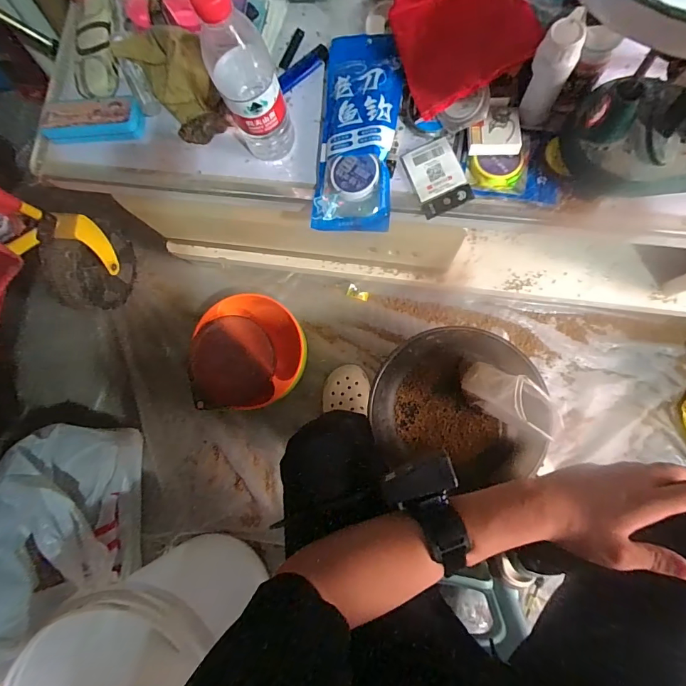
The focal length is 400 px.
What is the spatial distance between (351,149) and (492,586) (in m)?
0.776

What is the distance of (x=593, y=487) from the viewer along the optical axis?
363 millimetres

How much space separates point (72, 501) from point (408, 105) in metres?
0.938

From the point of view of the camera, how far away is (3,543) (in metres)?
0.811

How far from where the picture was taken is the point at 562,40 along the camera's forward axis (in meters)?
0.394

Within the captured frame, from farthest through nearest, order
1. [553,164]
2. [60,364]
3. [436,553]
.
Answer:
[60,364]
[553,164]
[436,553]

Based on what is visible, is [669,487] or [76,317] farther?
[76,317]

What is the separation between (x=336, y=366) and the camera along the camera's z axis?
94.0 cm

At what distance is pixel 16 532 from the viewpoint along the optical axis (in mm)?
820

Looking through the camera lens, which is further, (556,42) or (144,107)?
(144,107)

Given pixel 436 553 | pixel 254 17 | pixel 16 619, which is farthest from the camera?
pixel 16 619

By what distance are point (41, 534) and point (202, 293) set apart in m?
0.653

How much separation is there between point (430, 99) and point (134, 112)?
0.388 metres

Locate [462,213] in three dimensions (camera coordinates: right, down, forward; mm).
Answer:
(147, -159, 490)

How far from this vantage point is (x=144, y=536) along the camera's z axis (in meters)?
0.889

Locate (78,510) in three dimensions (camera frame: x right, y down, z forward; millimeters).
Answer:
(-535, 339, 811)

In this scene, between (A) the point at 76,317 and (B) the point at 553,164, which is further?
(A) the point at 76,317

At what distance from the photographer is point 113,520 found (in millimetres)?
828

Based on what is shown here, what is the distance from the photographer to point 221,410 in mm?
934

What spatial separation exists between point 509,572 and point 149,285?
98.4 cm

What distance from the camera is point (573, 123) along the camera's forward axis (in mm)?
465

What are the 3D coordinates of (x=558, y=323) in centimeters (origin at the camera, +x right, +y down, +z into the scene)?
(47.0, -4.3, 87.3)

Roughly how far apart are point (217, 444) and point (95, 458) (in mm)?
255
